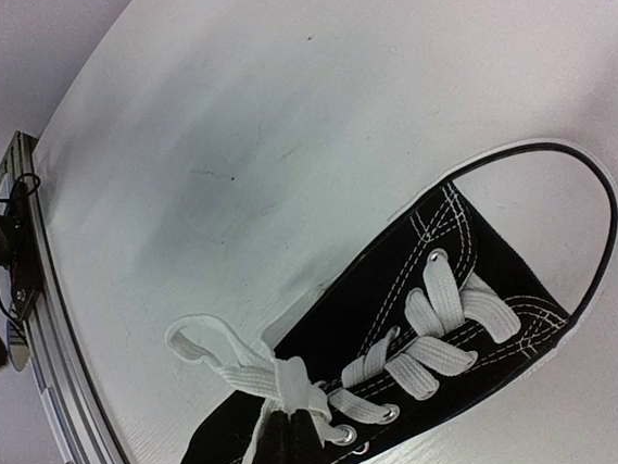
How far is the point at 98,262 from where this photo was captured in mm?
300

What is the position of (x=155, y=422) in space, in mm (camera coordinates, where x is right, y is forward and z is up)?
(-110, 233, -139)

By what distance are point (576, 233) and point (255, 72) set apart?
0.23 meters

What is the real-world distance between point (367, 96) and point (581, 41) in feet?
0.43

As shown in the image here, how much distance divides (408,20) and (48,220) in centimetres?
42.9

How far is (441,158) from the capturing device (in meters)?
0.18

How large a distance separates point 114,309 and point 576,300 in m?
0.31

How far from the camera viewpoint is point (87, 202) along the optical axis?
0.33 m

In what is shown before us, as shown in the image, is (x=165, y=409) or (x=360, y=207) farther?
(x=165, y=409)

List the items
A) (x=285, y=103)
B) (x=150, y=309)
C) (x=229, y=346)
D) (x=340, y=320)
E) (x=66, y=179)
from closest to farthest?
(x=340, y=320), (x=229, y=346), (x=285, y=103), (x=150, y=309), (x=66, y=179)

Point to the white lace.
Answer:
[223, 353]

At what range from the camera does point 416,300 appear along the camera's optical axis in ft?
0.42

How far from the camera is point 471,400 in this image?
124 mm

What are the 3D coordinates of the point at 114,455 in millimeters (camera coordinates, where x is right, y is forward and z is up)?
(-157, 239, -183)

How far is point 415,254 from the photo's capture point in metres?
0.14

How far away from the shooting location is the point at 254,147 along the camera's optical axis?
237 millimetres

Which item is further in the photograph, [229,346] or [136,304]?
[136,304]

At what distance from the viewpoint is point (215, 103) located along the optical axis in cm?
26.5
